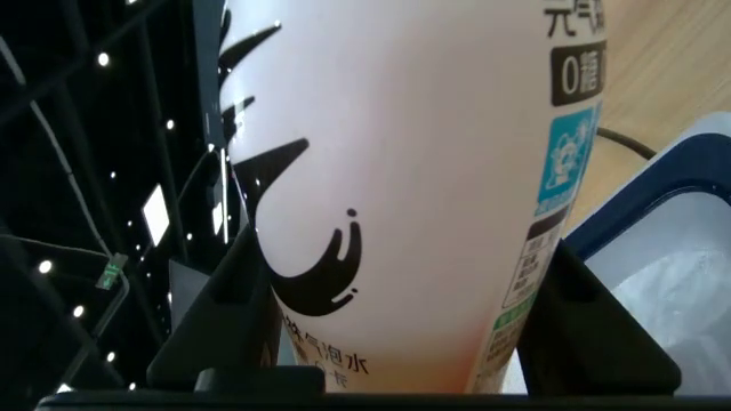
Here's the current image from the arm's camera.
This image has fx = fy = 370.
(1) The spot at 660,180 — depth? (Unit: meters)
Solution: approximately 0.125 meters
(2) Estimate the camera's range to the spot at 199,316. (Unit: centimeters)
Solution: approximately 7.6 centimeters
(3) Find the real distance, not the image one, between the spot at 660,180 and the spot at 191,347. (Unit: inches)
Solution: approximately 5.8 inches
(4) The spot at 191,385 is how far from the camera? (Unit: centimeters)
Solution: approximately 6.3 centimeters
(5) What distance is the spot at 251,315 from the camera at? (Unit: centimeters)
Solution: approximately 7.7 centimeters
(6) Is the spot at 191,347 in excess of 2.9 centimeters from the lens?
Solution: yep
